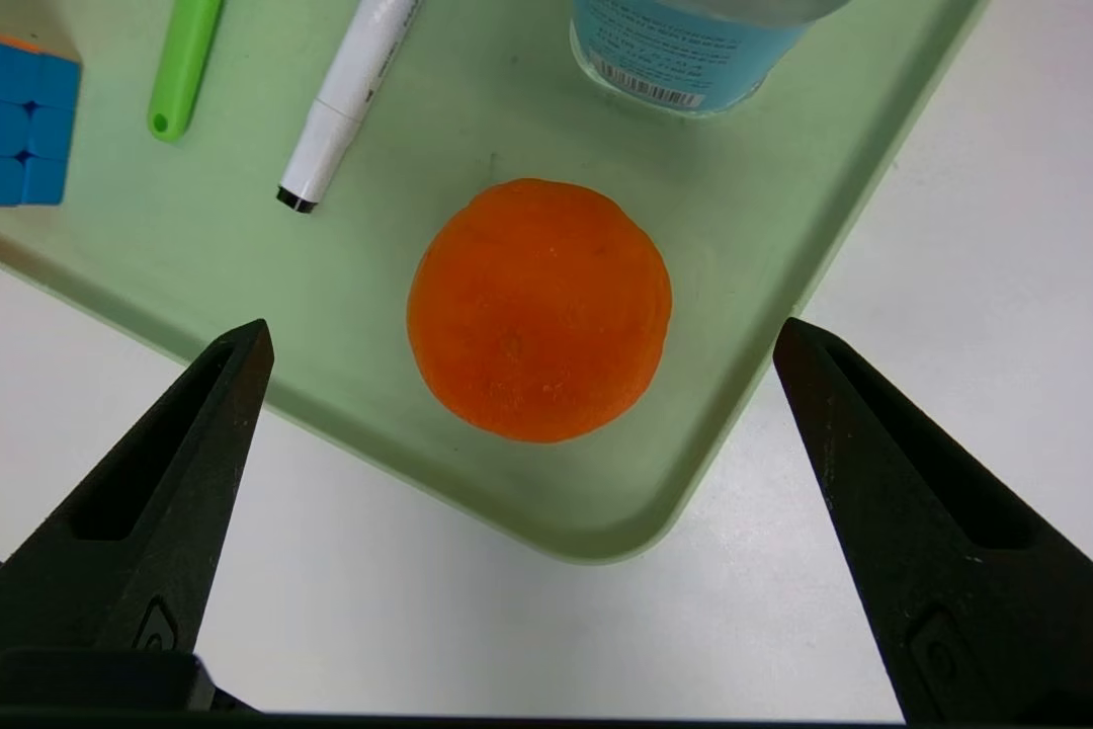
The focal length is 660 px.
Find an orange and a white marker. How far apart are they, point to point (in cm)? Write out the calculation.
Orange: pixel (537, 310), depth ≈ 16.3 cm
White marker: pixel (313, 155), depth ≈ 21.9 cm
Offset across the image ≈ 8.9 cm
Depth offset = 21.9 - 16.3 = 5.6 cm
Total distance = √(offset across the image² + depth offset²) = √(8.9² + 5.6²) = 10.5 cm
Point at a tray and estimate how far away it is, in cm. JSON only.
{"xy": [173, 249], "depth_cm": 25.7}
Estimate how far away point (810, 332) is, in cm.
12.1
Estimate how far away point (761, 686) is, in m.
0.243
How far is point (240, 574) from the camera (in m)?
0.279
